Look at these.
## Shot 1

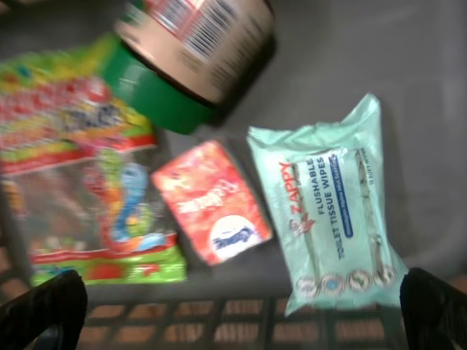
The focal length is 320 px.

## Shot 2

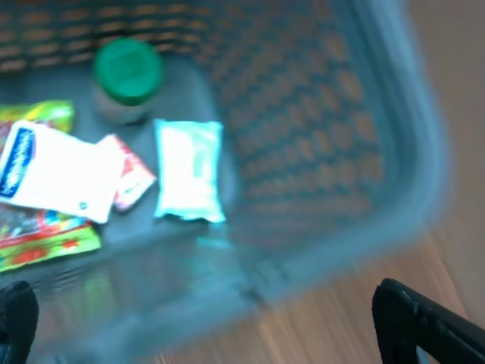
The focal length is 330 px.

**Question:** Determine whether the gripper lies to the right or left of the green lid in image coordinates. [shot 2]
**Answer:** Right.

